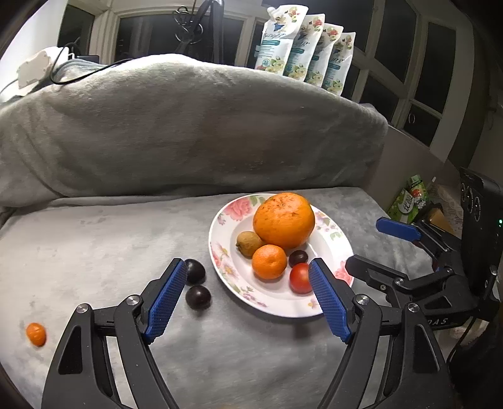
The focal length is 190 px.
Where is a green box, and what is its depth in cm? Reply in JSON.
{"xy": [408, 198], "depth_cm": 55.2}
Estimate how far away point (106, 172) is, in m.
0.216
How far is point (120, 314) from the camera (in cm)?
6.0
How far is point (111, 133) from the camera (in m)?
0.182
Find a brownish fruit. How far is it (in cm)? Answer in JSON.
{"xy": [249, 243], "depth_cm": 21.2}
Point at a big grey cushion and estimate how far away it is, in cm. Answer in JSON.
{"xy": [188, 132], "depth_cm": 22.3}
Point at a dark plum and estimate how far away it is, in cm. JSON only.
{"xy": [297, 257], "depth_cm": 21.3}
